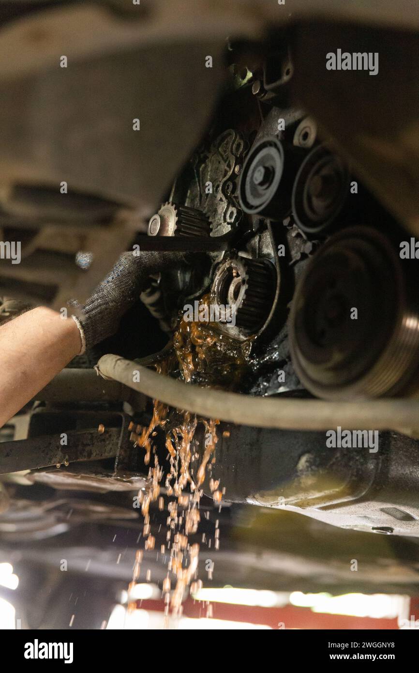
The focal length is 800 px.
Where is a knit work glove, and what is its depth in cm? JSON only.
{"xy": [118, 293], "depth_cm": 83.5}
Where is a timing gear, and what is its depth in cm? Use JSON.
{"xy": [179, 222], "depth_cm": 82.3}
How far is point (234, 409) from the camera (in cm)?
58.2
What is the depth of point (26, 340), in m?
0.796
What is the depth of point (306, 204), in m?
0.679
